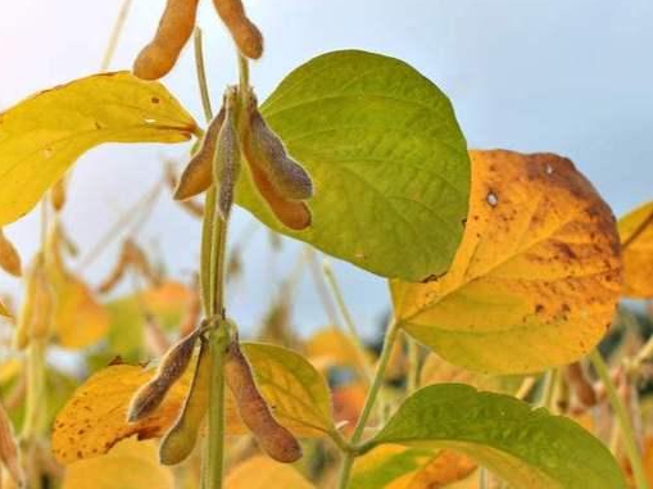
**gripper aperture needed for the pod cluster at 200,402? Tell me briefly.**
I'd say 53 mm.

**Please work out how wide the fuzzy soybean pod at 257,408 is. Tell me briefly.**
10 mm, roughly.

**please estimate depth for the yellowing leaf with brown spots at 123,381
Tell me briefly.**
853 mm or so.

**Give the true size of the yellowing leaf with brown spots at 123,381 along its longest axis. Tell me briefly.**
around 112 mm

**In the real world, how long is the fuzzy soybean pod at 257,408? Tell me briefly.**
around 41 mm

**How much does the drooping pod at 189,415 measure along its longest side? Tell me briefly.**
Roughly 41 mm.

